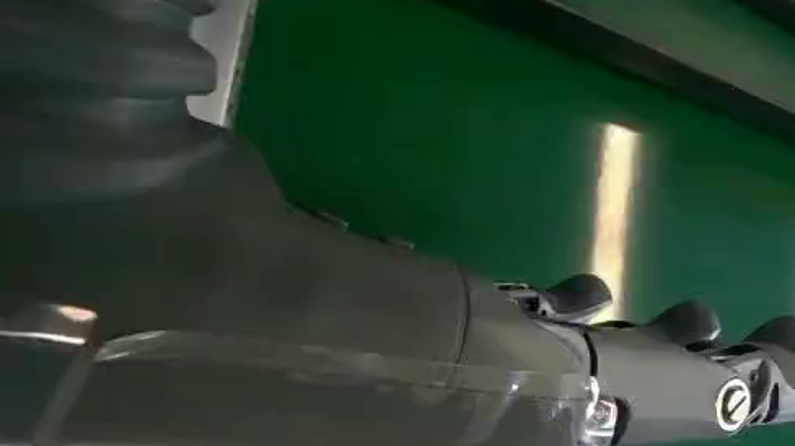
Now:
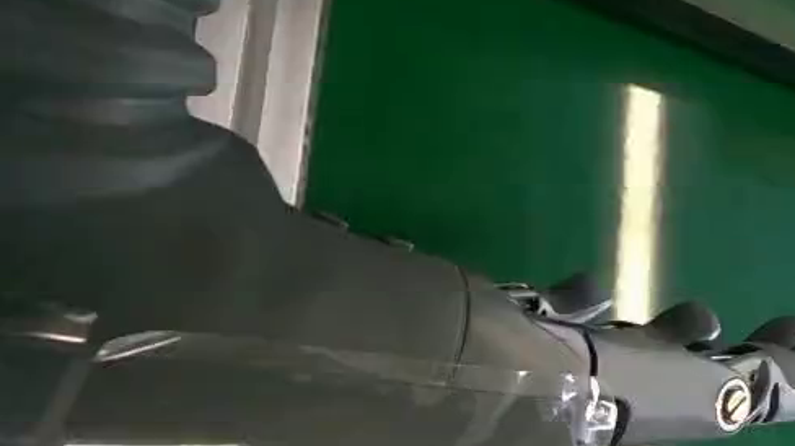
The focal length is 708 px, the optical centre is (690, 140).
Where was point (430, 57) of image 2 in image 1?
[364, 90]
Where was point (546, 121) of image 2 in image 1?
[486, 157]
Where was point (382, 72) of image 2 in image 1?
[310, 105]
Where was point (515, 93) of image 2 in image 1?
[454, 128]
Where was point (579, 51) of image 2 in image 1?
[525, 85]
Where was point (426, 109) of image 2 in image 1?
[356, 144]
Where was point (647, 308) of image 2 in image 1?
hidden
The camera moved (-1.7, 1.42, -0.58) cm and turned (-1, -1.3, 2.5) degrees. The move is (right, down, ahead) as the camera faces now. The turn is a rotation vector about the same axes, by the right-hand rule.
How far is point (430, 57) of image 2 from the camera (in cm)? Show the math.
Match in image 1: (364, 90)
Lens distortion: small
With the camera's turn undone = (364, 90) rotated by (1, 1.3, -2.5) degrees = (381, 92)
Disparity in x = 381 − 430 = -49 px
Pixels from centre = 381 − 690 = -309 px
Depth = (focal length × move right − pixels from centre × move ahead) / disparity = (708 × (-1.7) − (-309) × (-0.58)) / (-49) = (-1203.6 − 179.22) / (-49) = -1382.82 / (-49) = 28.2 cm
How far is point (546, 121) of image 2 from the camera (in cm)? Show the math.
Match in image 1: (486, 157)
Lens distortion: small
With the camera's turn undone = (486, 157) rotated by (1, 1.3, -2.5) degrees = (504, 153)
Disparity in x = 504 − 546 = -42 px
Pixels from centre = 504 − 690 = -186 px
Depth = (focal length × move right − pixels from centre × move ahead) / disparity = (708 × (-1.7) − (-186) × (-0.58)) / (-42) = (-1203.6 − 107.88) / (-42) = -1311.48 / (-42) = 31.2 cm
